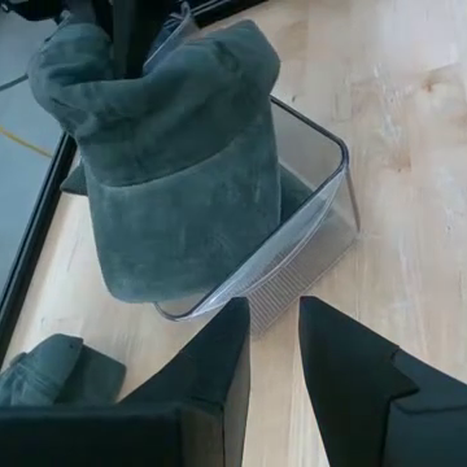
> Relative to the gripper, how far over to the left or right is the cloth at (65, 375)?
5.7 inches to the left
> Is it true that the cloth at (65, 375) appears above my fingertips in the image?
no
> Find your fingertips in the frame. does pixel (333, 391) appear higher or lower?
lower
